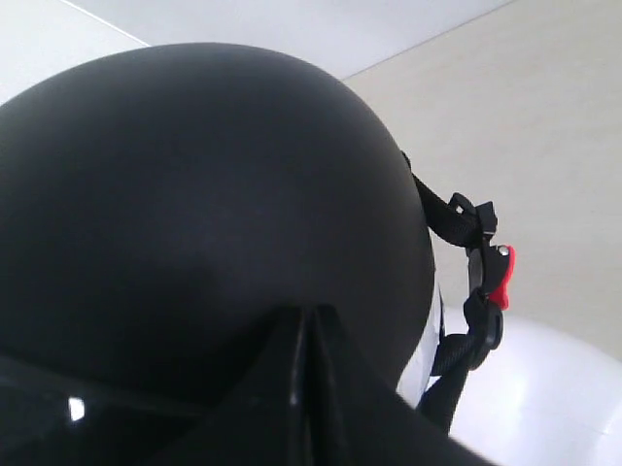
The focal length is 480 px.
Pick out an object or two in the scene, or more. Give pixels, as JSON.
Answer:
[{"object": "red buckle", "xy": [501, 277]}, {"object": "matte shell", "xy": [194, 175]}]

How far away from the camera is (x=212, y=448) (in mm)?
62

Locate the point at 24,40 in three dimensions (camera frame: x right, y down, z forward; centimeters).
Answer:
(-42.3, -25.7, 71.8)

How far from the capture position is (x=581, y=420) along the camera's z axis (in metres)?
0.281

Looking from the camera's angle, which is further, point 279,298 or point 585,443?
point 585,443

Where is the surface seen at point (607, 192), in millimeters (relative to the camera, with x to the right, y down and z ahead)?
(252, -17, 409)

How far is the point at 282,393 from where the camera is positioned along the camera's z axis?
78 mm

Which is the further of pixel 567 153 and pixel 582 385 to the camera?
pixel 567 153

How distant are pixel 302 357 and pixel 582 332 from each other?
360 millimetres

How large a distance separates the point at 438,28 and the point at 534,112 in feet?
0.739

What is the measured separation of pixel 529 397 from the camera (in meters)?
0.292

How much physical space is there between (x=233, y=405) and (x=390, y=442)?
25 mm

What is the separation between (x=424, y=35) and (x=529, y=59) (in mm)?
181

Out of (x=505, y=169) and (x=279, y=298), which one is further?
(x=505, y=169)

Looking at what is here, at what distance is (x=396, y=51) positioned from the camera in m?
0.745

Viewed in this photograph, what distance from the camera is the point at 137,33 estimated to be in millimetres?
835

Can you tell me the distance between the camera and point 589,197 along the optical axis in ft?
1.379

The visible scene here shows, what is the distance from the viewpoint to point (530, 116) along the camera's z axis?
0.518 m
